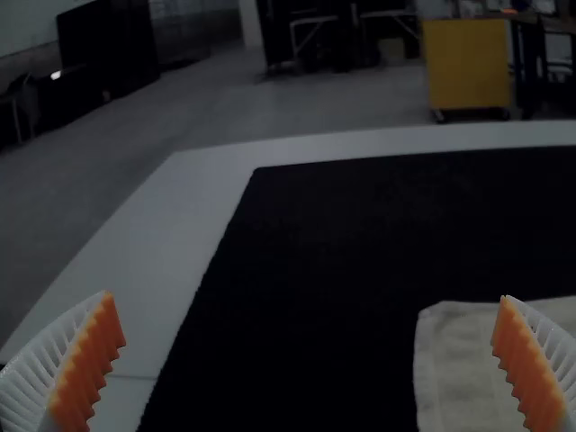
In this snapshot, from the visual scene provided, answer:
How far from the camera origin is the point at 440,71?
3727mm

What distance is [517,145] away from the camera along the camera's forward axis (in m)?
0.89

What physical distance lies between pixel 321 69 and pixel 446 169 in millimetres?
6033

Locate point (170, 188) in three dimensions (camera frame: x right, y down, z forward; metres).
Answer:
(-0.259, -0.067, 0.890)

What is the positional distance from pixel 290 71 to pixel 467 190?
20.673 feet

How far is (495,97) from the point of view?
3.74m

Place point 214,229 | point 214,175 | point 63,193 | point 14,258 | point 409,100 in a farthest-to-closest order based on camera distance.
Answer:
point 409,100 > point 63,193 > point 14,258 > point 214,175 > point 214,229

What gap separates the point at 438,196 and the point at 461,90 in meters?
3.41

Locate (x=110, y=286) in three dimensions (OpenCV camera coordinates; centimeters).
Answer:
(-25.3, 7.8, 57.8)

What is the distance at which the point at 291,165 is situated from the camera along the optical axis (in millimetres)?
906

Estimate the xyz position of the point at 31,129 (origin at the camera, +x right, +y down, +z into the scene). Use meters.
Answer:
(-3.637, -1.247, 5.380)

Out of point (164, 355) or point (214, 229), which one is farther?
point (214, 229)

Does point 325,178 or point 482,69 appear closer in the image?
point 325,178

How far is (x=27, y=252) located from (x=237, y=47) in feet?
21.10

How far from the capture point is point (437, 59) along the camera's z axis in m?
3.69

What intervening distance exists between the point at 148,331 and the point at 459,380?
31.3cm

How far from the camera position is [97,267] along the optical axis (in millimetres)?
630

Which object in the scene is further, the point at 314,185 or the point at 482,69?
the point at 482,69

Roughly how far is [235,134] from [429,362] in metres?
3.91

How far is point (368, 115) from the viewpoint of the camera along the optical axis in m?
4.18

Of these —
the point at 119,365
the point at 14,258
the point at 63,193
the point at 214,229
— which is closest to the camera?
the point at 119,365

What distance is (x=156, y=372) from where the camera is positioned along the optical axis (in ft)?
1.39

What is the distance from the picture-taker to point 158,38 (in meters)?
6.95
